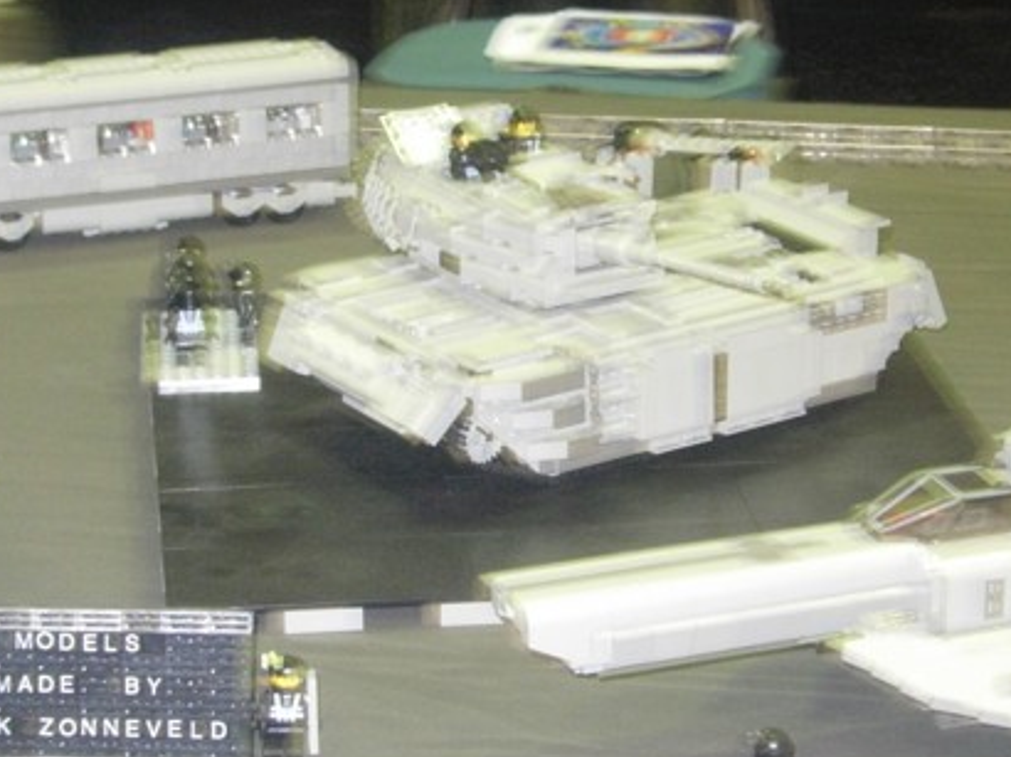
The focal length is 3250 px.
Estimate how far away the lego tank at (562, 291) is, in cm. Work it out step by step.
Opposite edges: (296, 274), (886, 370)
True size ≈ 28.7 cm
Size in pixels = √((886 - 296)² + (370 - 274)²) = 598 px
Depth = focal length · true size / size in pixels = 3250 · 28.7 / 598 = 156.0 cm
